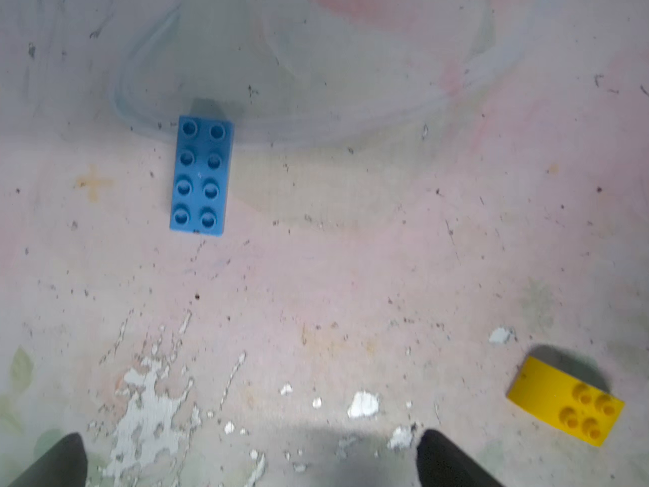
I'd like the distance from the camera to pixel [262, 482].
Approx. 0.237 m.

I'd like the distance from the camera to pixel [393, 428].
Approx. 0.251 m.

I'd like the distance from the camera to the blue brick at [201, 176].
Approx. 0.190 m.

